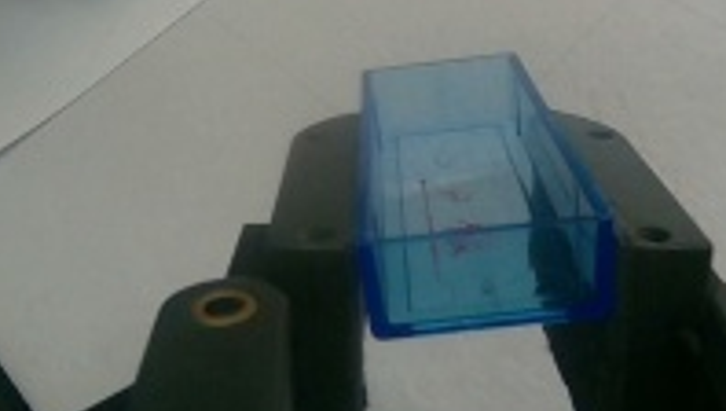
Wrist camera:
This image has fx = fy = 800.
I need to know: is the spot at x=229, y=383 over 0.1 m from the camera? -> No
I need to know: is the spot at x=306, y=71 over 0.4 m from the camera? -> No
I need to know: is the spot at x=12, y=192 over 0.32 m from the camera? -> No
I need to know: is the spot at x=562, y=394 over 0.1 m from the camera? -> Yes
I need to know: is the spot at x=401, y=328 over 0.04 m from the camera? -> Yes
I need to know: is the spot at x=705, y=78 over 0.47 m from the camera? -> No
